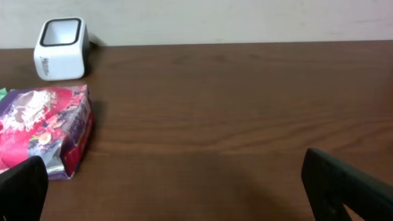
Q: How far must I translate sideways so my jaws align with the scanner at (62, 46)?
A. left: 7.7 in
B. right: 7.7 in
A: A. left: 7.7 in
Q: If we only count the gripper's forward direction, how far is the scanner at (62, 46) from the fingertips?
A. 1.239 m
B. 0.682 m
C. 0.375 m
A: C. 0.375 m
